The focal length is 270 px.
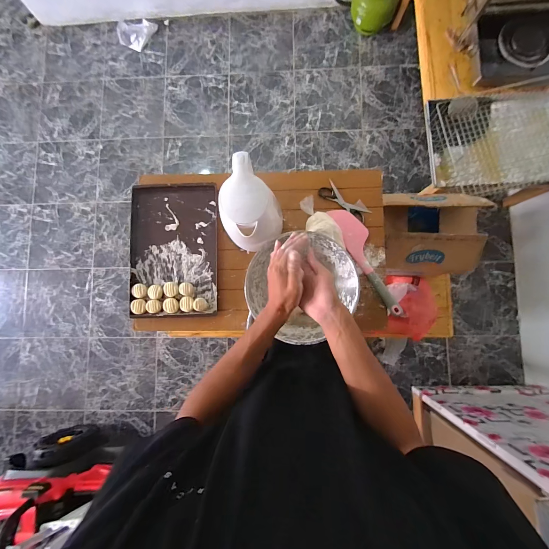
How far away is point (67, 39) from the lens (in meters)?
1.617

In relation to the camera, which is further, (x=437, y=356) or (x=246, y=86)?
(x=246, y=86)

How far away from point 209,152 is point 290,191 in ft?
3.581

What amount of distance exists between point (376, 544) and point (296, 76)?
6.370 ft

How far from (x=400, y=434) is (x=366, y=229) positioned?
0.477m

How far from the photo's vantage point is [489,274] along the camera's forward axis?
143.1cm

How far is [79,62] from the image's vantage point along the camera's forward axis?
1.611m

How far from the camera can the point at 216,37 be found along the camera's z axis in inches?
62.41

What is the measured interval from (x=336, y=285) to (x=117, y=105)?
1.754 meters

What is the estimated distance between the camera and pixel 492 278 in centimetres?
141.1

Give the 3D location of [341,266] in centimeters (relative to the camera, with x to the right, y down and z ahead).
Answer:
(16.6, -2.0, 66.1)

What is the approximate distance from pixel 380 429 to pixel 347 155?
4.755ft

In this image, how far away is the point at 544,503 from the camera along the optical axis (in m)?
0.626

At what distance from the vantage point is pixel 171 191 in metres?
0.748

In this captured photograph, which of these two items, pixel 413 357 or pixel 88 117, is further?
pixel 88 117

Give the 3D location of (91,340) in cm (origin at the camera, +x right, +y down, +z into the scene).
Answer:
(-100.4, 36.1, 146.8)

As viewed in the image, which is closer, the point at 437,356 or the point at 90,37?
the point at 437,356

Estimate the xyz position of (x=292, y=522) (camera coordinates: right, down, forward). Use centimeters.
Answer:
(3.2, 45.1, 48.5)

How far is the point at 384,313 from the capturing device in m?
0.701

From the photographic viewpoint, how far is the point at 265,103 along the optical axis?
155.7cm

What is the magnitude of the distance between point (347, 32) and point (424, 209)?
132.3cm
